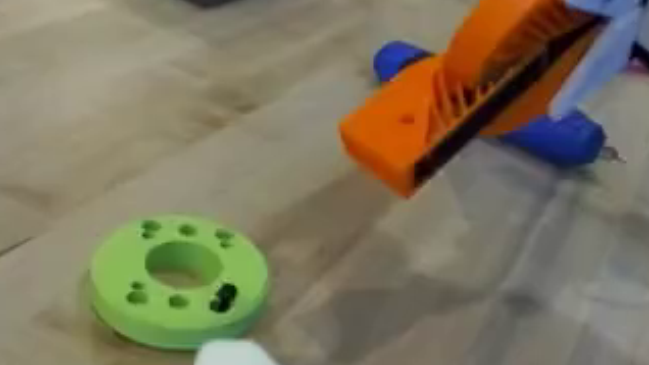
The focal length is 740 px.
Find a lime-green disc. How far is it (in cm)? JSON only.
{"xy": [178, 270], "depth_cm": 40.1}
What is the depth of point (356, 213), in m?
0.49
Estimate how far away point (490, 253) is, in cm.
49.6
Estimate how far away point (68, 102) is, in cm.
50.7
